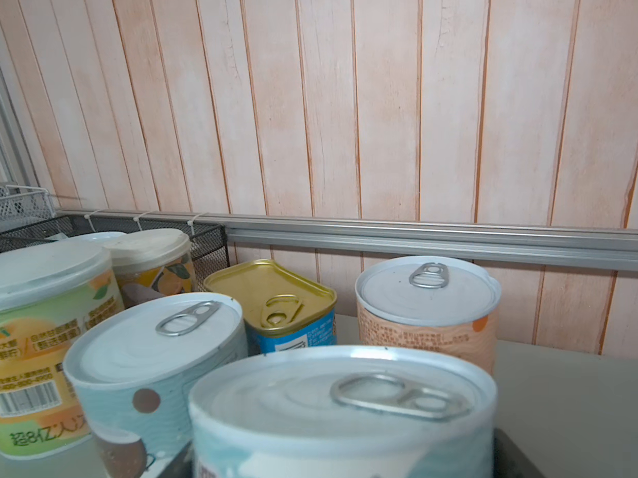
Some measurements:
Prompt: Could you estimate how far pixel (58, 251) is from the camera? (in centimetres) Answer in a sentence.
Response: In camera coordinates, pixel (58, 251) has a depth of 20.6cm.

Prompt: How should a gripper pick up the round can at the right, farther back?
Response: Grip it around its sides and keep clear of the pull tab so that it doesn't get opened.

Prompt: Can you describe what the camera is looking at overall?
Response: Several food cans and lidded containers stand on a pale surface, with one can very close to the camera. Behind them are a dark mesh basket, a horizontal metal rail and a wall that looks like pale wooden planks.

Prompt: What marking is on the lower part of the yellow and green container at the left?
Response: A black-and-white barcode

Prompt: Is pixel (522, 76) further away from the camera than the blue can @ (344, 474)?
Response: Yes

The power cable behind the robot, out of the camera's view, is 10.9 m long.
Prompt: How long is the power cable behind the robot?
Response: The power cable is 10.9 m long.

